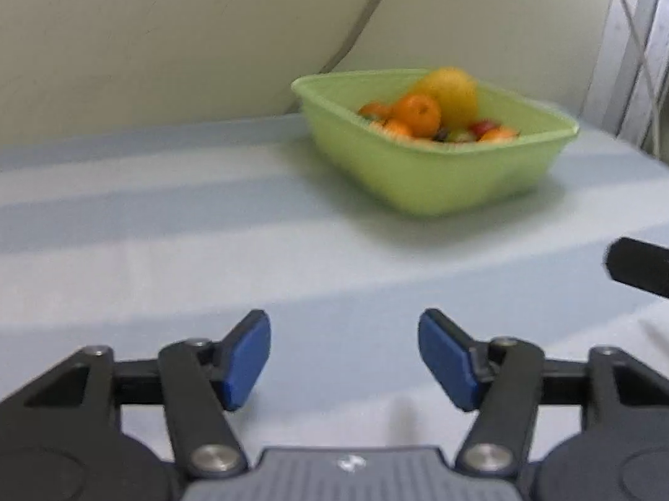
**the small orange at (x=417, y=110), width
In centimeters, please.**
3.4 centimeters

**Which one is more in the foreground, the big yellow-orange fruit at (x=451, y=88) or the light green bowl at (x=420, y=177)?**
the light green bowl

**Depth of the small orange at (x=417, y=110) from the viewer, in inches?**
12.5 inches

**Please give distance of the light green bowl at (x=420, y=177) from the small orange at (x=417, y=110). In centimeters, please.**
8.7 centimeters

